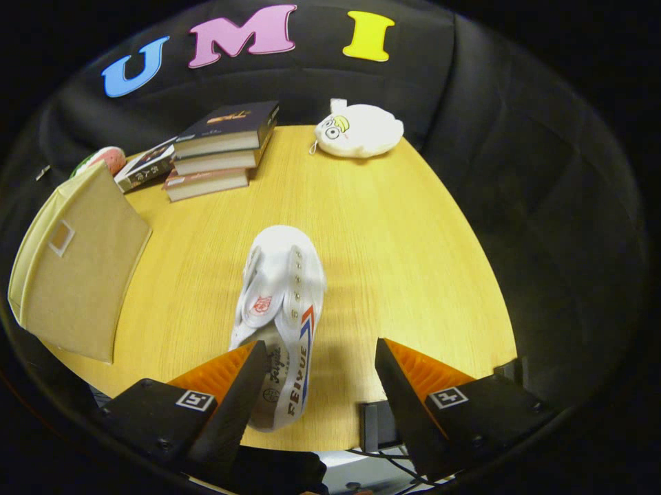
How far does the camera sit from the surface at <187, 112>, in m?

0.522 meters

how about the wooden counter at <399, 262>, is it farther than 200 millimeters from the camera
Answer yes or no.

yes

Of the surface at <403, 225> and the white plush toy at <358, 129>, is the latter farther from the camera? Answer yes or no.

yes

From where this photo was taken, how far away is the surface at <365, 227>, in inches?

12.6 inches

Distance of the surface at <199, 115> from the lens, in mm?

551 millimeters

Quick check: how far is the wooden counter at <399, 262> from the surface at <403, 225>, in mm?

75 millimeters

